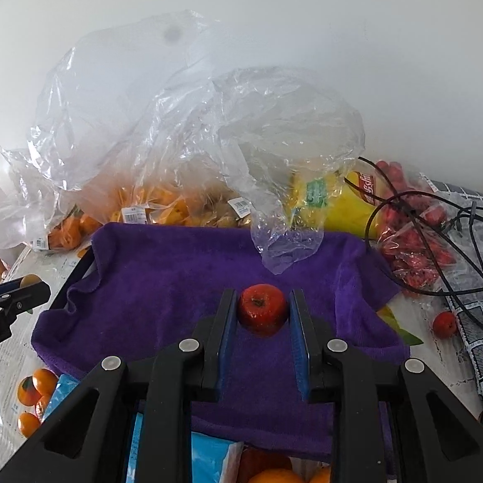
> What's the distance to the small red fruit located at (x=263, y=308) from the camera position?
10.7 centimetres
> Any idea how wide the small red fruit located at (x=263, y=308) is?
2.3 centimetres
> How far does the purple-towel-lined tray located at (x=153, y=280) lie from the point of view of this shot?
28.1 centimetres
